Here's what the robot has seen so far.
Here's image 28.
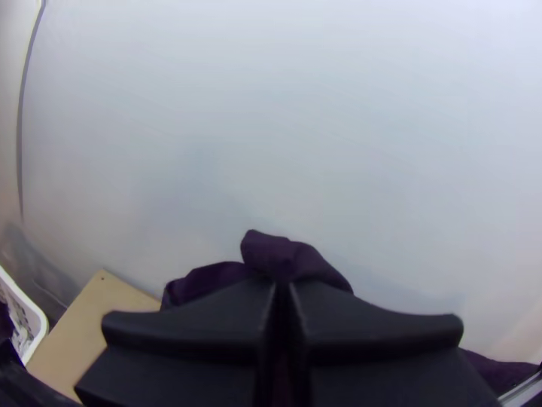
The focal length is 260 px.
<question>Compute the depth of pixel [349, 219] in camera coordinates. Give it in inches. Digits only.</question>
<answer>18.1</answer>
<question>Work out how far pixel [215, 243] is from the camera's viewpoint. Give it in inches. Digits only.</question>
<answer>19.7</answer>
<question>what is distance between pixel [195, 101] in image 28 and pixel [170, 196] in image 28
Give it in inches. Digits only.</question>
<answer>7.2</answer>
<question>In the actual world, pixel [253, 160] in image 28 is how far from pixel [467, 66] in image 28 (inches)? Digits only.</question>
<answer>16.2</answer>
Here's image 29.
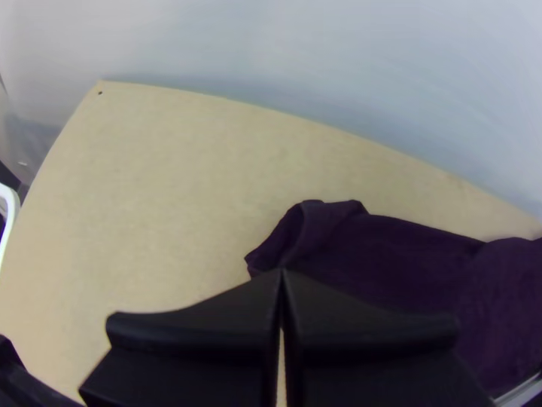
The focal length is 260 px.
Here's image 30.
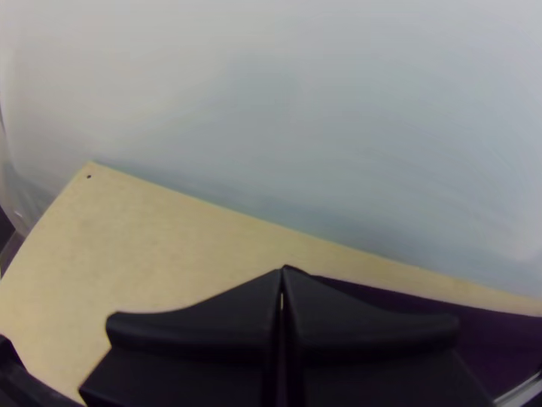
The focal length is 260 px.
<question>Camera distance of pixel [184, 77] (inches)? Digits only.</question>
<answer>9.0</answer>
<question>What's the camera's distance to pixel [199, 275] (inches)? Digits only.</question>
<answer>9.6</answer>
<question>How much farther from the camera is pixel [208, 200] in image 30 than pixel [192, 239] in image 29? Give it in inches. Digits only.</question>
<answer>3.9</answer>
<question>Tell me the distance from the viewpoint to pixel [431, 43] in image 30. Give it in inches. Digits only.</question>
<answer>6.4</answer>
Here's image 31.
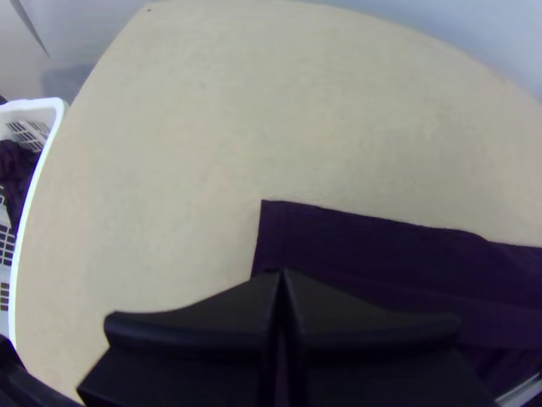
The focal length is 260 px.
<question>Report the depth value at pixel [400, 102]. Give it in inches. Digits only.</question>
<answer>9.2</answer>
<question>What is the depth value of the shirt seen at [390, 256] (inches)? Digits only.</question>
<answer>7.4</answer>
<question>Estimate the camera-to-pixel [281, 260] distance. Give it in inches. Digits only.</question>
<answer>7.4</answer>
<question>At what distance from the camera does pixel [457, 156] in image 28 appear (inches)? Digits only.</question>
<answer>15.1</answer>
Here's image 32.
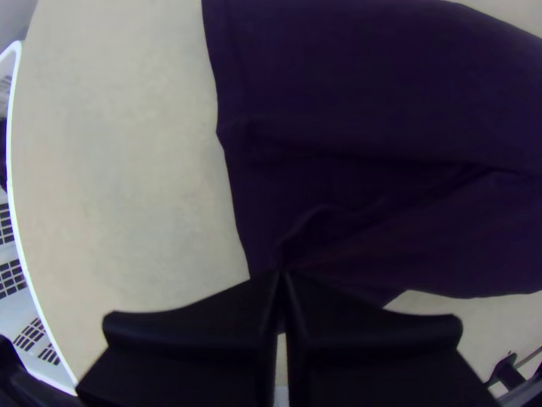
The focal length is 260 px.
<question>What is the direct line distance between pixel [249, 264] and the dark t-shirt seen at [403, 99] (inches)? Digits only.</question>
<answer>6.3</answer>
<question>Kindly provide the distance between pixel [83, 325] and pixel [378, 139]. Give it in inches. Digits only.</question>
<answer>13.1</answer>
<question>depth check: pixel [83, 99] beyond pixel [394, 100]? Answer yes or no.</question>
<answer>Yes</answer>
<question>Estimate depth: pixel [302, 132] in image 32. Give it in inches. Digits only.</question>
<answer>6.1</answer>
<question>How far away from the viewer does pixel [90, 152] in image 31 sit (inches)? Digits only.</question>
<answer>8.7</answer>
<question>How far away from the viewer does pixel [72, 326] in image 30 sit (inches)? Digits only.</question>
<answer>6.7</answer>
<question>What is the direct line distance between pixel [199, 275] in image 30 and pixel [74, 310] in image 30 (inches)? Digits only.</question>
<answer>5.5</answer>
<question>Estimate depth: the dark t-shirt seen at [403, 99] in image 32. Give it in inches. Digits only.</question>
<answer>5.9</answer>
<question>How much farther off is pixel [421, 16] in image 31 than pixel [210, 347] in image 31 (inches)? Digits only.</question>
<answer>9.2</answer>
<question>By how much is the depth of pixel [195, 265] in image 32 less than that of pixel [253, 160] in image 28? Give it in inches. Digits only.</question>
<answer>9.2</answer>
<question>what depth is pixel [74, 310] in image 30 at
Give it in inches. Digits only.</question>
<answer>7.2</answer>
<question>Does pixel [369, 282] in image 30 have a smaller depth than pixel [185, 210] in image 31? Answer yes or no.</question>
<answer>No</answer>
